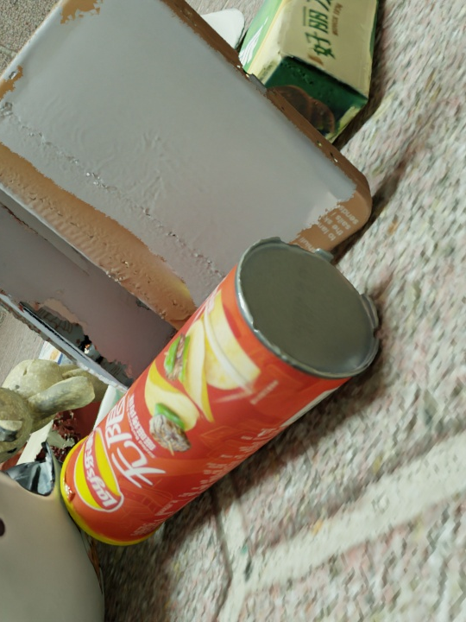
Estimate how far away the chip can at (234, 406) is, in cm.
40.4
